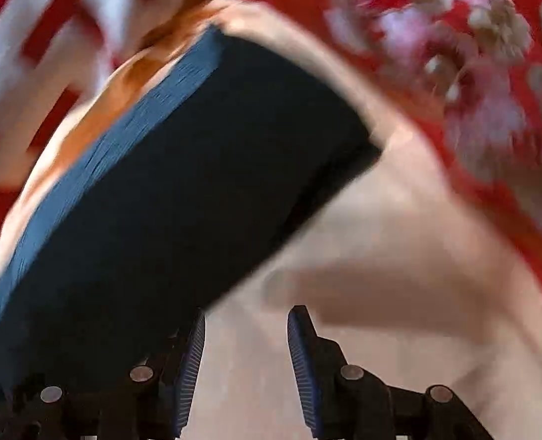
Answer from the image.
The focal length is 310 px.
(1) what is distance of the spot at (396,131) to the camera
Tell me briefly.
Solution: Maybe 0.132 meters.
(2) which one is more distant the spot at (403,161) or the red embroidered floral fabric at (476,49)
Answer in a sentence.
Solution: My answer is the spot at (403,161).
(3) Is the distance from the camera to the spot at (0,216) smaller than the distance from the camera to the spot at (425,117)? True or false?
Solution: False.
(4) Is the spot at (369,173) set back farther from the camera than the spot at (36,182)? True or false?
Solution: False.
(5) Roughly how far is the spot at (366,60) from the red embroidered floral fabric at (476,49) in the actual scene? Tell me briefly.
Solution: 0.061 meters
(6) Where along the depth axis is the spot at (366,60), counting from the camera? Answer in a sentence.
Solution: The spot at (366,60) sits about 0.112 meters away.
